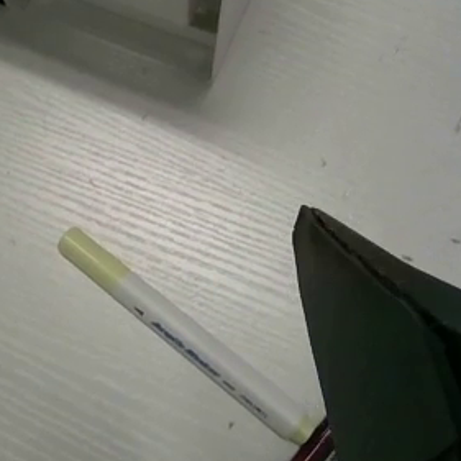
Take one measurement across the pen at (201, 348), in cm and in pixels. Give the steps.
True size ≈ 12.3 cm
Endpoints: (64, 236), (308, 436)
Size in pixels = √((308 - 64)² + (436 - 236)²) = 315 px
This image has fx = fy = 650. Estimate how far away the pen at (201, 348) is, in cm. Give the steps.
Depth = focal length × true size / size in pixels = 650 × 12.3 / 315 = 25.4 cm
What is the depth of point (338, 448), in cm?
11.9
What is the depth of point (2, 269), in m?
0.27
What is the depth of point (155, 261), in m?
0.27
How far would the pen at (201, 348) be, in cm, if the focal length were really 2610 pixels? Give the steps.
Depth = focal length × true size / size in pixels = 2610 × 12.3 / 315 = 101.9 cm
